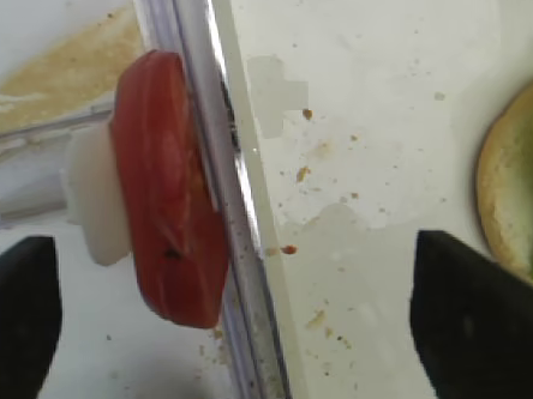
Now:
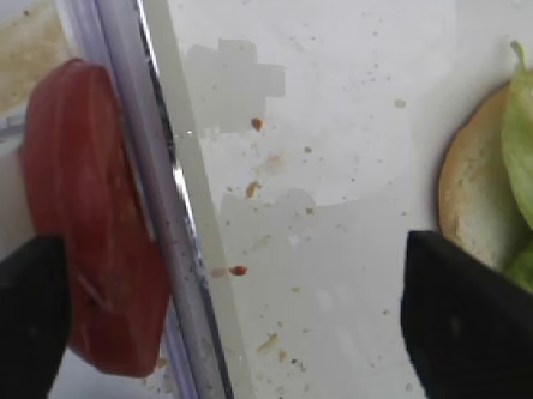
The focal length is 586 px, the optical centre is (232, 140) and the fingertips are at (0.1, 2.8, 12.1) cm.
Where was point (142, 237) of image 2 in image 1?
[207, 207]
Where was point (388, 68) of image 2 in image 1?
[428, 64]
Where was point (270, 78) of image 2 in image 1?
[320, 72]
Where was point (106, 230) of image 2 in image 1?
[184, 185]
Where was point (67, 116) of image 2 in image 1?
[153, 91]
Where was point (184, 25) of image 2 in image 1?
[244, 24]
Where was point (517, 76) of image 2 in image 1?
out of view
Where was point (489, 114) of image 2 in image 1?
[524, 105]
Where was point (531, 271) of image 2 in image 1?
out of view
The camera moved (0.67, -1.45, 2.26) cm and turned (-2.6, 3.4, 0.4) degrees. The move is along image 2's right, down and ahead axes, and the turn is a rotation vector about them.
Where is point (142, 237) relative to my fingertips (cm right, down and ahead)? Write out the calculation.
In image 1: (207, 207)
Lens distortion: small
Corrected for the turn = (207, 207) rotated by (2.6, -3.4, -0.4) degrees = (173, 181)
Shift in y = 181 - 237 = -56 px
Pixels from centre = 181 - 140 = 41 px
Depth = (focal length * move down - pixels from centre * move ahead) / shift = (586 * (-1.45) - 41 * 2.26) / (-56) = (-849.7 - 92.66) / (-56) = -942.36 / (-56) = 16.8 cm
Right of the camera = (x - centre x) * depth / focal length = (142 - 232) * 16.8 / 586 = -2.6 cm
Down from the camera = (y - centre y) * depth / focal length = (237 - 140) * 16.8 / 586 = 2.8 cm
Offset = (right, down, depth) - fingertips = (-2.6, 2.8, 16.8) - (0.1, 2.8, 12.1) = (-2.7, 0.0, 4.7) cm
Between the fingers? no
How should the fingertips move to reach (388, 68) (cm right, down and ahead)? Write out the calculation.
In image 1: (428, 64)
Lens distortion: small
Corrected for the turn = (428, 64) rotated by (2.6, -3.4, -0.4) degrees = (391, 37)
Shift in y = 37 - 68 = -31 px
Pixels from centre = 37 - 140 = -103 px
Depth = (focal length * move down - pixels from centre * move ahead) / shift = (586 * (-1.45) - (-103) * 2.26) / (-31) = (-849.7 - (-232.78)) / (-31) = -616.92 / (-31) = 19.9 cm
Right of the camera = (x - centre x) * depth / focal length = (388 - 232) * 19.9 / 586 = 5.3 cm
Down from the camera = (y - centre y) * depth / focal length = (68 - 140) * 19.9 / 586 = -2.4 cm
Offset = (right, down, depth) - fingertips = (5.3, -2.4, 19.9) - (0.1, 2.8, 12.1) = (5.2, -5.2, 7.8) cm
Between the fingers? no
